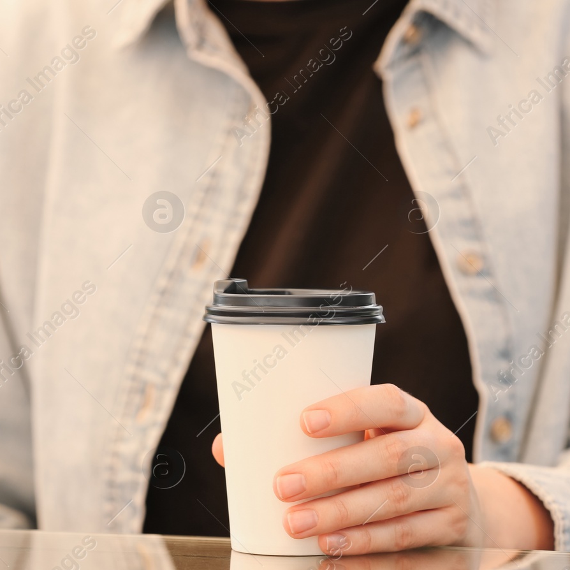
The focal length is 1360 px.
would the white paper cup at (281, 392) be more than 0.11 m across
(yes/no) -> no
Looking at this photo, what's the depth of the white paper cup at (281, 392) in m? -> about 0.641 m
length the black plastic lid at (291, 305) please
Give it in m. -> about 0.081 m
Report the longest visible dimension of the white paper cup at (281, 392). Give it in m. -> about 0.125 m
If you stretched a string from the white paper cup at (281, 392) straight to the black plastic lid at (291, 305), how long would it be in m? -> about 0.043 m
